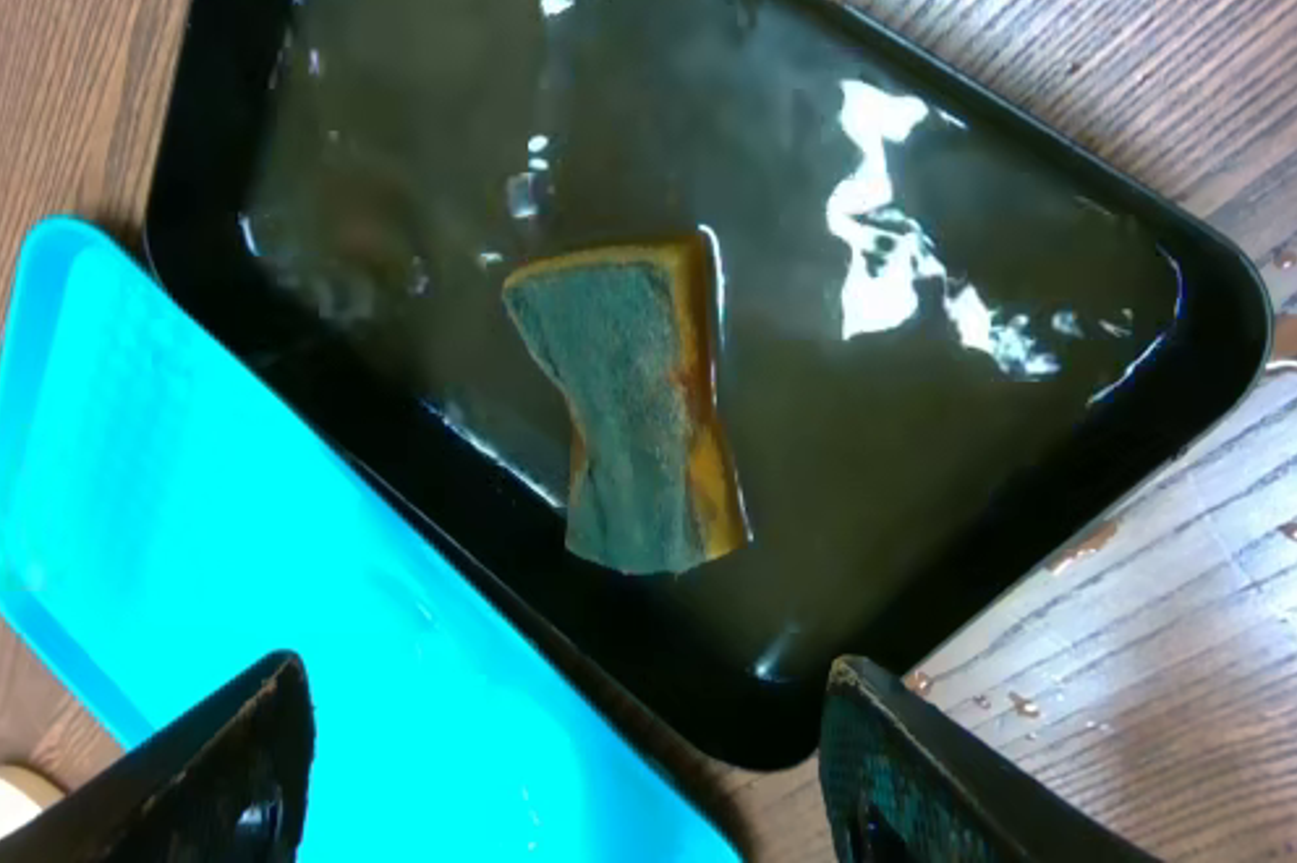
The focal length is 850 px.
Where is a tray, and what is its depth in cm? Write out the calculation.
Pixel: (485, 95)
Edges: (189, 14), (1052, 549)
Size in the image = sqrt((1052 - 189)**2 + (549 - 14)**2) = 1015 px
Actual size ~ 27.8 cm
Distance from the camera = focal length * actual size / size in the image = 850 * 27.8 / 1015 = 23.3 cm
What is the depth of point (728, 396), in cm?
25.0
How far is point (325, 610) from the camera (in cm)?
37.8
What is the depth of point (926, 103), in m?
0.20
